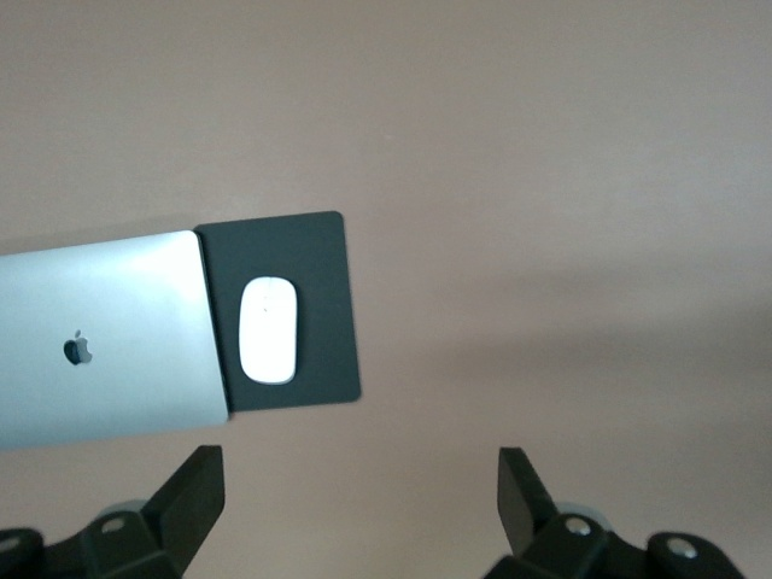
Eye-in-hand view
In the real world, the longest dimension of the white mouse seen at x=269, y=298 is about 4.5 inches.
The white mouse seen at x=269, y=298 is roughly 2.3 inches across.
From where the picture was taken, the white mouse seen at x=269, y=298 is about 19.1 inches away.
